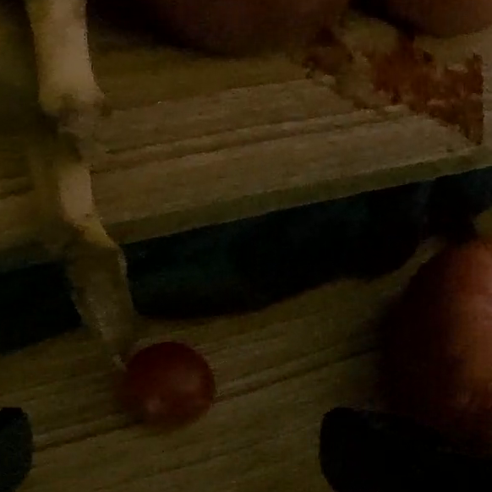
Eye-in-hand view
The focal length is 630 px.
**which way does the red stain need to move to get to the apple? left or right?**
right

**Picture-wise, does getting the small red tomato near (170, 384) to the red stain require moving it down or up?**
up

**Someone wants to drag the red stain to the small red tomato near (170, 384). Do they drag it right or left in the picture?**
left

